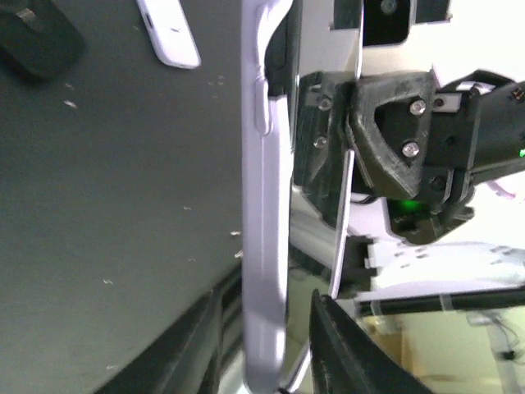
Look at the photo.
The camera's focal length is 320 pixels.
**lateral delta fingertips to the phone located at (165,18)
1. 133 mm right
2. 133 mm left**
2

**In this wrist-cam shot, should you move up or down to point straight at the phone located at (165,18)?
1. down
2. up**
2

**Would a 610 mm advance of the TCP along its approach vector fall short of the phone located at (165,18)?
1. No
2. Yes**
1

